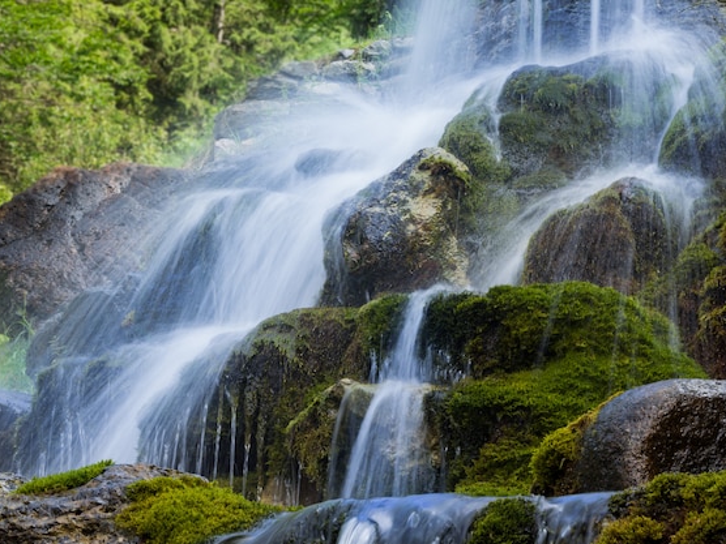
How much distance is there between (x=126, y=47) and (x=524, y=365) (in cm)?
1673

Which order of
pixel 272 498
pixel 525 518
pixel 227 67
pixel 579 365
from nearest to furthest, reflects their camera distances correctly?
pixel 525 518
pixel 579 365
pixel 272 498
pixel 227 67

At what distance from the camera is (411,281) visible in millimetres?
9518

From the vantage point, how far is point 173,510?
14.1ft

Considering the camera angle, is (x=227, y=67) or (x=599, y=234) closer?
(x=599, y=234)

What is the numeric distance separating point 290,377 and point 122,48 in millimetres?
14296

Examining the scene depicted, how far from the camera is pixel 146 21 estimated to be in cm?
2281

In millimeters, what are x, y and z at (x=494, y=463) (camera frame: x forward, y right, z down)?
(5659, 847, 1238)

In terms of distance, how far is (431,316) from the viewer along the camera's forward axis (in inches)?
278

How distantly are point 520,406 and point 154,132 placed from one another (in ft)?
59.9

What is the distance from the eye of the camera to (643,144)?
435 inches

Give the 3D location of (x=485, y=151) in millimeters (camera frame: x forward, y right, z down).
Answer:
(11226, 1562, -1537)

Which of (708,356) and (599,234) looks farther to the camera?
(599,234)

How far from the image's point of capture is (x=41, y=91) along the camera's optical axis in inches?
739

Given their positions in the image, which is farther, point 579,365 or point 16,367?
point 16,367

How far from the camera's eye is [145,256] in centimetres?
1379

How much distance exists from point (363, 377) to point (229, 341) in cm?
222

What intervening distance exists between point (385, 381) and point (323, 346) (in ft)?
3.55

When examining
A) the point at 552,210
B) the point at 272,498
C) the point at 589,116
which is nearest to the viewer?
the point at 272,498

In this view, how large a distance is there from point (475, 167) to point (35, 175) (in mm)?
10926

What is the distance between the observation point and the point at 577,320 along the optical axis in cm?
643

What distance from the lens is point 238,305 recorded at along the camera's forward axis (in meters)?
11.4

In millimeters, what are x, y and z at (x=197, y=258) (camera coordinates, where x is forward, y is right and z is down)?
(12400, -2326, -184)
